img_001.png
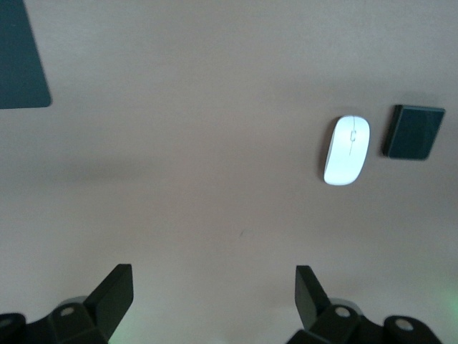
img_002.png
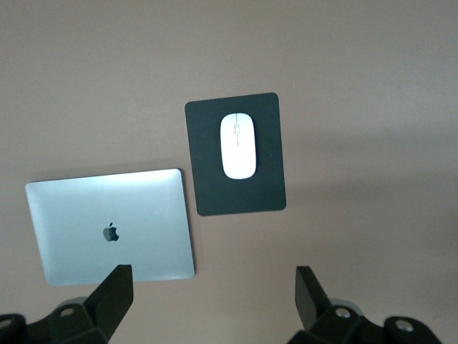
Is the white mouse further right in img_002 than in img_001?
no
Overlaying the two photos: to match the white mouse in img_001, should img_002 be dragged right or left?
right
